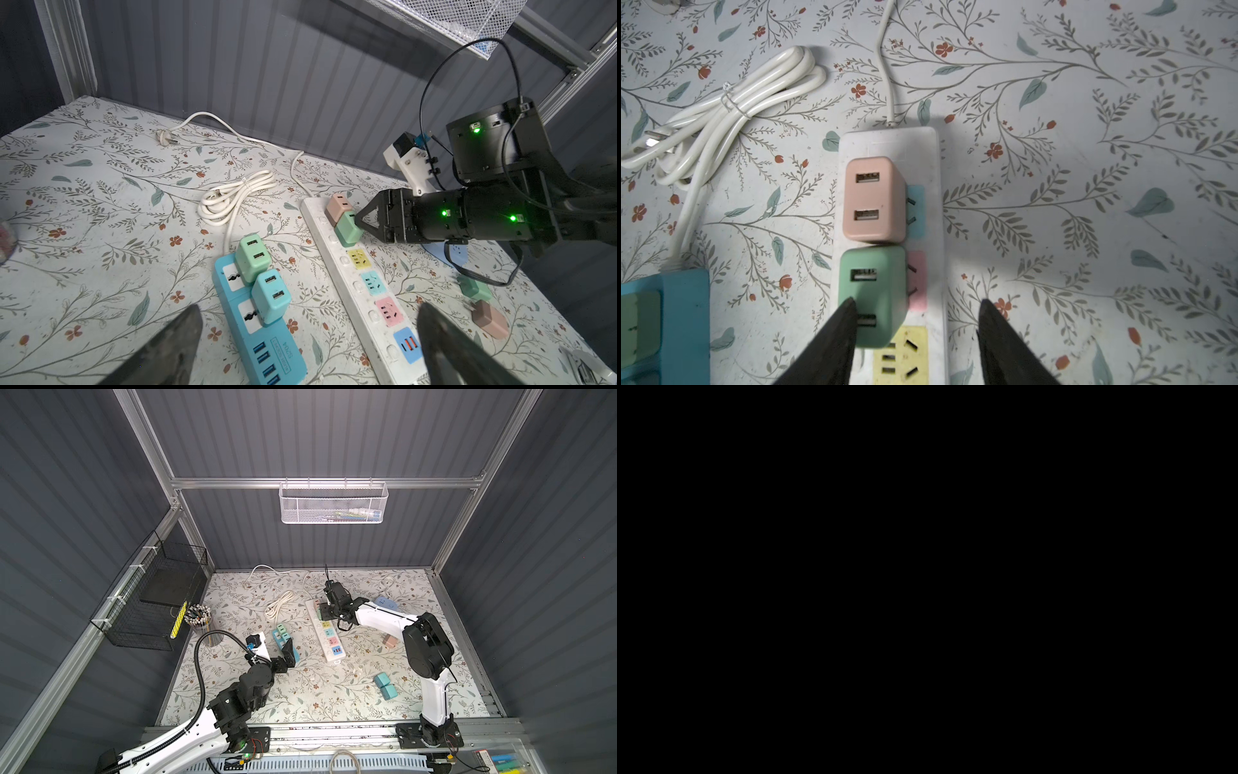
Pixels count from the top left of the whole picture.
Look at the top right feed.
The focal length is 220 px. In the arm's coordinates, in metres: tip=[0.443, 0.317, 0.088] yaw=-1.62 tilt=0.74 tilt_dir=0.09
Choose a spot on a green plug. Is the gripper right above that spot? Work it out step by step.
Green plug: pixel (872, 277)
Going straight down, the gripper lands at: (925, 291)
Error right in the picture ≈ -0.021 m
Error up in the picture ≈ 0.013 m
Picture right, in the arm's axes = (cos(yaw), sin(yaw)) = (cos(-1.62), sin(-1.62)) = (-0.049, -0.999)
Picture up, in the arm's axes = (-sin(yaw), cos(yaw)) = (0.999, -0.049)
Move = error right × picture right + error up × picture up = -0.021 × (-0.049, -0.999) + 0.013 × (0.999, -0.049) = (0.014, 0.020) m
New position = tip + move = (0.443, 0.317) + (0.014, 0.020) = (0.457, 0.337) m
Distance to move = √(0.014² + 0.020²) = 0.024 m
Lined up (within 0.02 m)? 0.024 ≥ 0.02, so no
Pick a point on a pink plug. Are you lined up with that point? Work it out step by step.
Pink plug: pixel (872, 200)
Going straight down, the gripper lands at: (925, 291)
Error right in the picture ≈ -0.021 m
Error up in the picture ≈ 0.046 m
Picture right, in the arm's axes = (cos(yaw), sin(yaw)) = (cos(-1.62), sin(-1.62)) = (-0.049, -0.999)
Picture up, in the arm's axes = (-sin(yaw), cos(yaw)) = (0.999, -0.049)
Move = error right × picture right + error up × picture up = -0.021 × (-0.049, -0.999) + 0.046 × (0.999, -0.049) = (0.047, 0.019) m
New position = tip + move = (0.443, 0.317) + (0.047, 0.019) = (0.490, 0.336) m
Distance to move = √(0.047² + 0.019²) = 0.051 m
Lined up (within 0.02 m)? 0.051 ≥ 0.02, so no
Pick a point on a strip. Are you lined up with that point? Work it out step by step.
Strip: pixel (935, 149)
Going straight down, the gripper lands at: (925, 291)
Error right in the picture ≈ 0.010 m
Error up in the picture ≈ 0.090 m
Picture right, in the arm's axes = (cos(yaw), sin(yaw)) = (cos(-1.62), sin(-1.62)) = (-0.049, -0.999)
Picture up, in the arm's axes = (-sin(yaw), cos(yaw)) = (0.999, -0.049)
Move = error right × picture right + error up × picture up = 0.010 × (-0.049, -0.999) + 0.090 × (0.999, -0.049) = (0.089, -0.014) m
New position = tip + move = (0.443, 0.317) + (0.089, -0.014) = (0.532, 0.303) m
Distance to move = √(0.089² + (-0.014)²) = 0.090 m
Lined up (within 0.02 m)? 0.090 ≥ 0.02, so no
